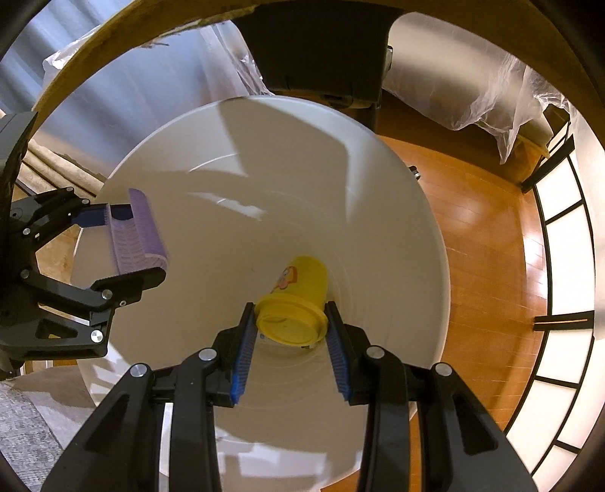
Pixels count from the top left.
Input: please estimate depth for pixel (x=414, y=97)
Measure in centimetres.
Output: The camera is 37 cm from pixel (x=414, y=97).
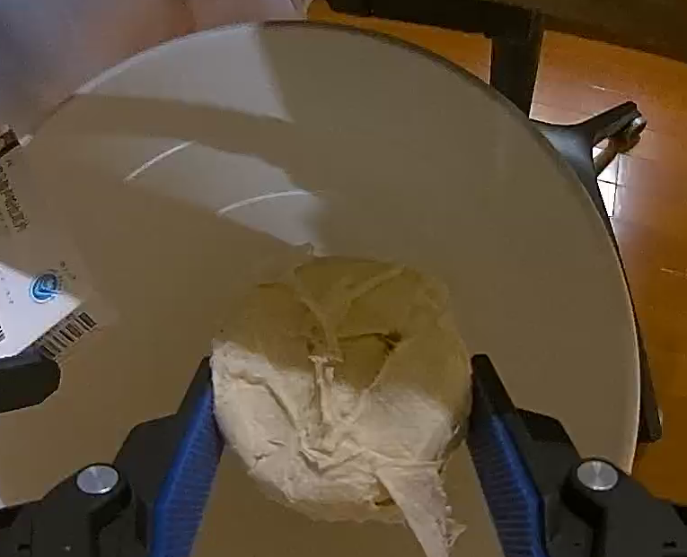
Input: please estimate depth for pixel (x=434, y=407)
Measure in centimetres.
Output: The camera is 10 cm from pixel (x=434, y=407).
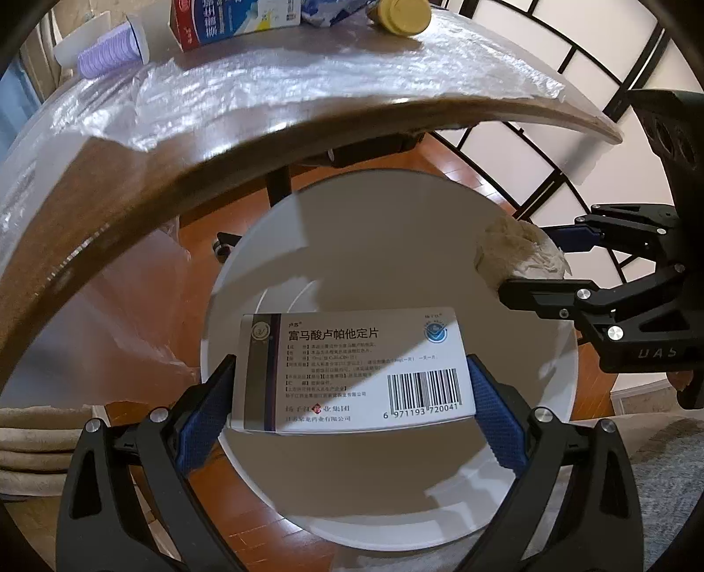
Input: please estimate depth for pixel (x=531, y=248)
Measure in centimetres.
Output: The camera is 12 cm from pixel (x=531, y=248).
